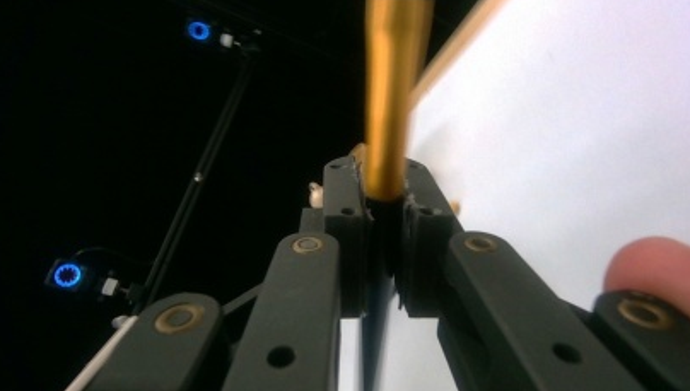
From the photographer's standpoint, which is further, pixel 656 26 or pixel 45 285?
pixel 45 285

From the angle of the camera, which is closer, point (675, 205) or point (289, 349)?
point (289, 349)

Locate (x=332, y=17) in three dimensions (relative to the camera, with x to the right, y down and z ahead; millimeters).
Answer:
(-43, -610, 1279)

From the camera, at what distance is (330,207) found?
8.5 centimetres

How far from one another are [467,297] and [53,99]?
1342 mm

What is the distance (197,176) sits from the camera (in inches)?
44.61

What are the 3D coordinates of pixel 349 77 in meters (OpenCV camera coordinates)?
(0.015, -0.407, 1.287)

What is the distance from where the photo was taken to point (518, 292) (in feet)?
0.197

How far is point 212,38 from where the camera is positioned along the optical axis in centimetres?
118.6

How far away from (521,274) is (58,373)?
1352 mm

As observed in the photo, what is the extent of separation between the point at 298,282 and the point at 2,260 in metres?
1.319

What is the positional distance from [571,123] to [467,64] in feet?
0.638

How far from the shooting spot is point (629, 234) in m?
0.155

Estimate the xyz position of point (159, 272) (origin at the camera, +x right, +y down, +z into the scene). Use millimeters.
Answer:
(-539, 224, 1076)

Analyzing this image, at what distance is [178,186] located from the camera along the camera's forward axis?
44.44 inches

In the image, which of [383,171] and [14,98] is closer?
[383,171]

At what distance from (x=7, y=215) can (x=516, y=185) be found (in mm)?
1288

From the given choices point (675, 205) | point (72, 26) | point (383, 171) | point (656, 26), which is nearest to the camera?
point (383, 171)

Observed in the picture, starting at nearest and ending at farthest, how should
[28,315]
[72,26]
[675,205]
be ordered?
1. [675,205]
2. [28,315]
3. [72,26]

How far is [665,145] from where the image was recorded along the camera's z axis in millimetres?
153

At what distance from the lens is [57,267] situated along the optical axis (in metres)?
1.021

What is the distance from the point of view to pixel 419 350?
0.912ft

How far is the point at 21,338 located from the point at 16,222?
0.316 meters
